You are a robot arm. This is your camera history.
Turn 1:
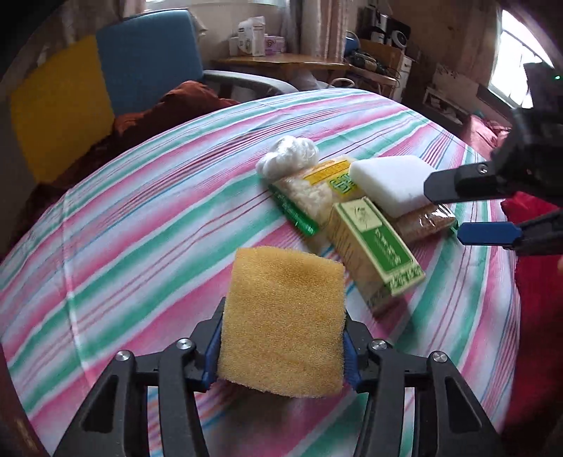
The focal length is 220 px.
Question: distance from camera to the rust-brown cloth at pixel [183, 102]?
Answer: I'd estimate 28.8 cm.

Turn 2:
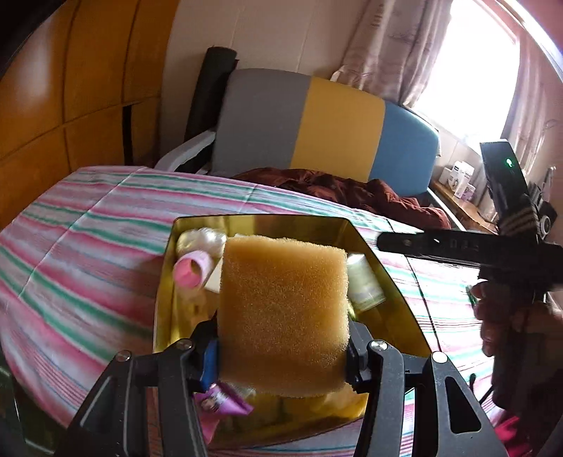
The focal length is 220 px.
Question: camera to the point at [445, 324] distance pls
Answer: Depth: 28.0 cm.

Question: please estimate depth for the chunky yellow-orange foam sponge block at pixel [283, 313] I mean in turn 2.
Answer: About 8.1 cm.

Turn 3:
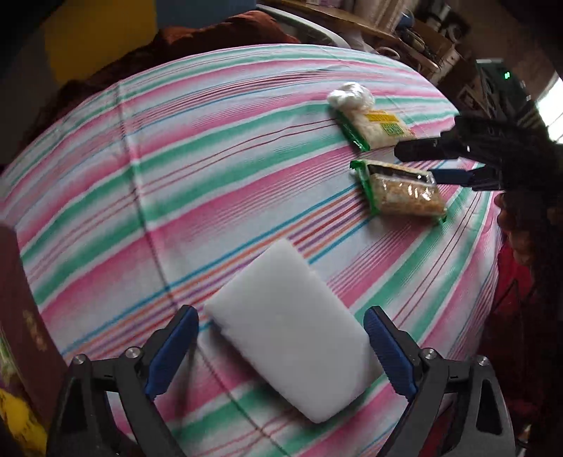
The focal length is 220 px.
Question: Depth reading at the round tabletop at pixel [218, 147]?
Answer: 16.4 cm, roughly.

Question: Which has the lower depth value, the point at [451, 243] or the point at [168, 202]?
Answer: That would be the point at [168, 202].

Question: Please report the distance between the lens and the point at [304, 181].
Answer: Close to 16.9 cm.

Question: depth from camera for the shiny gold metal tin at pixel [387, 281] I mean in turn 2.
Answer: That's 26.4 cm.

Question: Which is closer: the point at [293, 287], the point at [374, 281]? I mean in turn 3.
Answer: It's the point at [293, 287].

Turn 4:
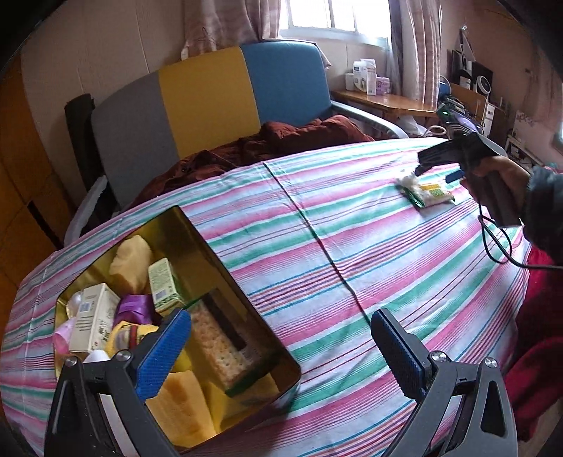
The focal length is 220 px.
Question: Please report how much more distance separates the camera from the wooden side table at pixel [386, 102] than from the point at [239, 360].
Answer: by 68.1 cm

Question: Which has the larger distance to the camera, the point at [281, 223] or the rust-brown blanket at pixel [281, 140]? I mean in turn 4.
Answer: The rust-brown blanket at pixel [281, 140] is more distant.

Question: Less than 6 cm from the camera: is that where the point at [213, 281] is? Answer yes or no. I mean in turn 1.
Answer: no

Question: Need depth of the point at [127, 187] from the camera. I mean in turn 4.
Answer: Roughly 79.4 cm.

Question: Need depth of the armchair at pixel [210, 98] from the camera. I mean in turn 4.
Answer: That's 71.5 cm.

